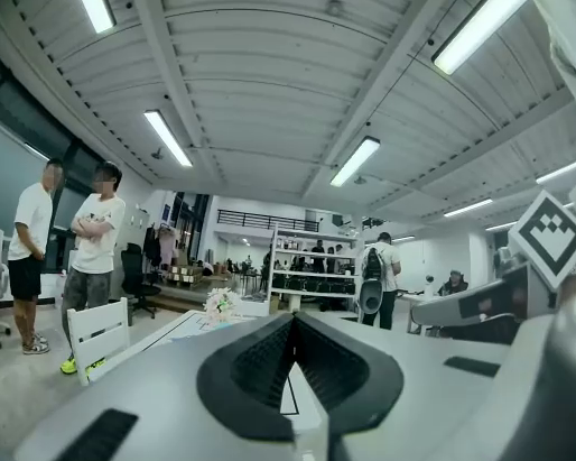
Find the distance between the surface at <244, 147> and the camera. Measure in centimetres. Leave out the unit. 248.7
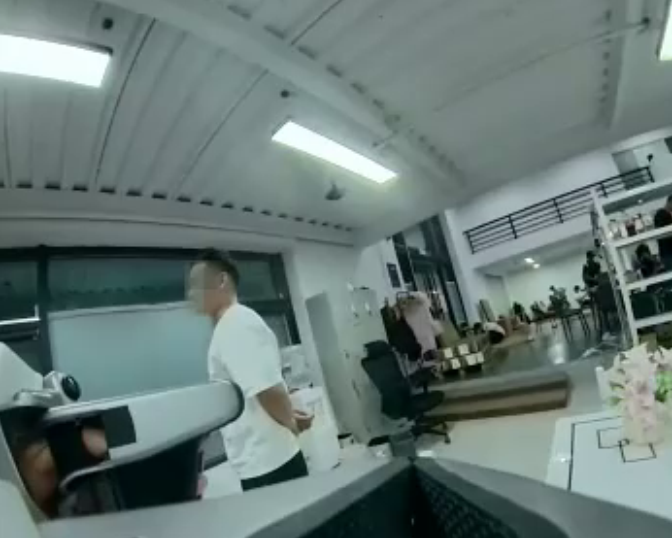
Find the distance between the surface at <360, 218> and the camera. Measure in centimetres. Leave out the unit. 425.4
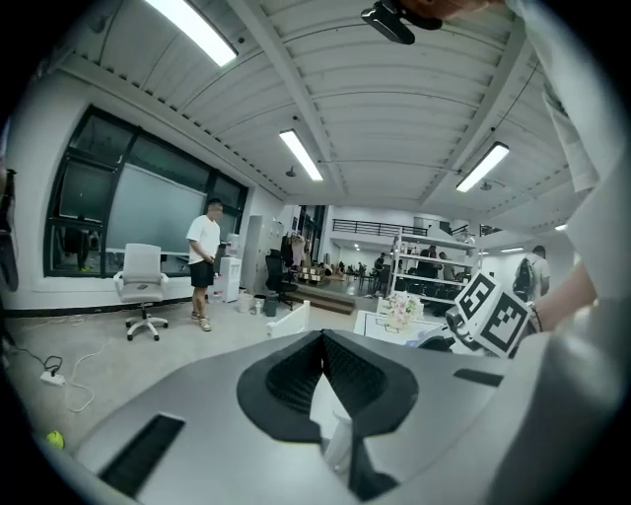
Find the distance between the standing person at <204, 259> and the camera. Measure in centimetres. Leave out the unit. 154.5
